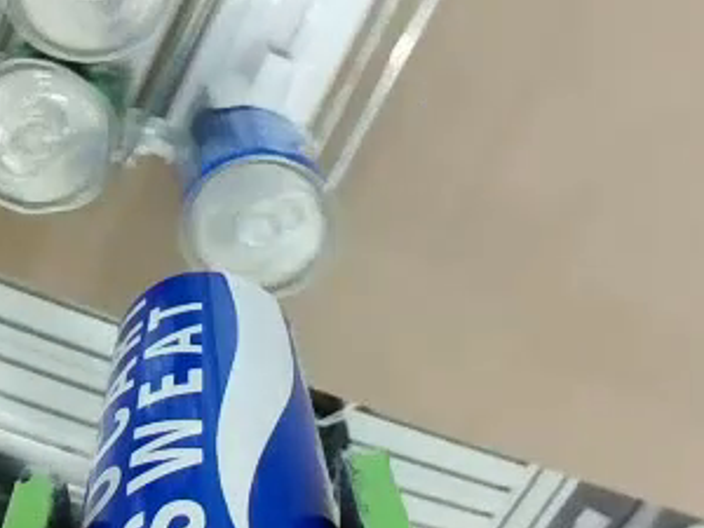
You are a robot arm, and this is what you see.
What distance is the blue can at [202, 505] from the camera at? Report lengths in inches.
4.9
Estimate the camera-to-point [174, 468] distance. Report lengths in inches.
5.2
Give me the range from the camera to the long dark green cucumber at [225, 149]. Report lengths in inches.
Not visible.
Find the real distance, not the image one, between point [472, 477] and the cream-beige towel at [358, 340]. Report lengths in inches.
No cream-beige towel in view.
